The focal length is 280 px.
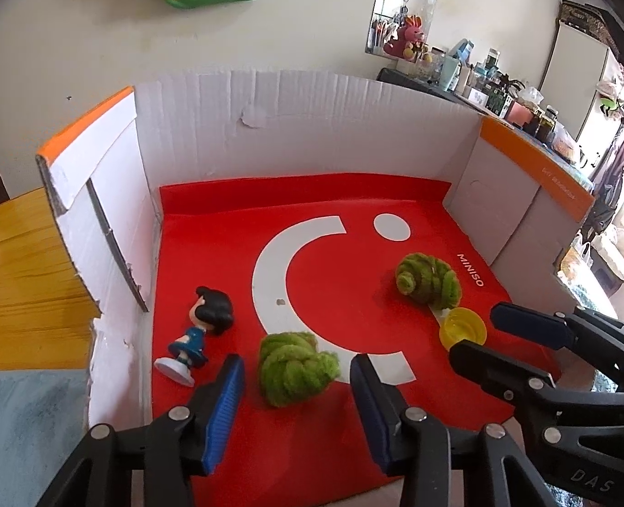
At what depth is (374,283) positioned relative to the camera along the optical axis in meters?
0.180

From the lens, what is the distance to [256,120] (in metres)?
0.173

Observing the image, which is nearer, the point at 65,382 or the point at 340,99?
the point at 65,382

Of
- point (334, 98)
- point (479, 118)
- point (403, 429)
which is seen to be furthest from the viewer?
point (479, 118)

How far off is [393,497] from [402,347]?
8.3 centimetres

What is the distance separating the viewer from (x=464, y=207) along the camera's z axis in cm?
24.4

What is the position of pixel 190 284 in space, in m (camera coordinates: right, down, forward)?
(-0.074, 0.018, 0.158)

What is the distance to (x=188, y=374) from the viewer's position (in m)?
0.107

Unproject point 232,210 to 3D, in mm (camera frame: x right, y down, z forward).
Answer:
(-61, -34, 209)

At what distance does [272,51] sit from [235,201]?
1.031 metres

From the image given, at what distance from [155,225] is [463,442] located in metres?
0.211

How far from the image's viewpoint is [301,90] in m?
0.168

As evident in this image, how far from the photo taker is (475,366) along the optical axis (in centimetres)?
10.7

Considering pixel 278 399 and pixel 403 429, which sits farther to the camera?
pixel 278 399

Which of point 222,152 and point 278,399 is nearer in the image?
point 278,399

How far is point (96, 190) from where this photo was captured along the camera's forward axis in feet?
0.291

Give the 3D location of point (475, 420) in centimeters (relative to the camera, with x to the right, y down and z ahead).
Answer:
(9.2, 8.7, 11.4)

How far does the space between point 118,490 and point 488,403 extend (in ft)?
0.579

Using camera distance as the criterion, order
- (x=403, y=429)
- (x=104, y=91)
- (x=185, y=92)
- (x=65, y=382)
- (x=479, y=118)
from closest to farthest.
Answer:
(x=403, y=429), (x=65, y=382), (x=185, y=92), (x=479, y=118), (x=104, y=91)

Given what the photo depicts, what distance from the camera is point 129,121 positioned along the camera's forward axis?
0.125 m

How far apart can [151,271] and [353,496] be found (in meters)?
0.168

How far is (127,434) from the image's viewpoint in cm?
5.7

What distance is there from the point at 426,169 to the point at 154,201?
0.746ft
